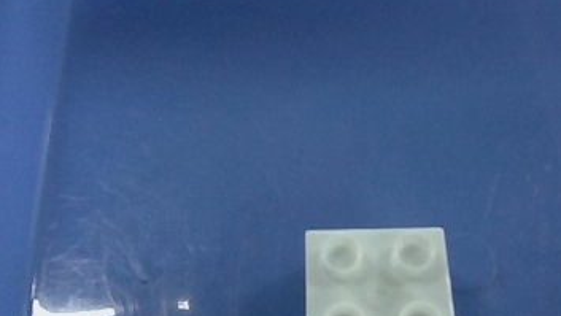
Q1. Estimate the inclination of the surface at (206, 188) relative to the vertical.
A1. roughly 90°

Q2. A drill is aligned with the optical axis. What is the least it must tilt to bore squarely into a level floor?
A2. roughly 32°

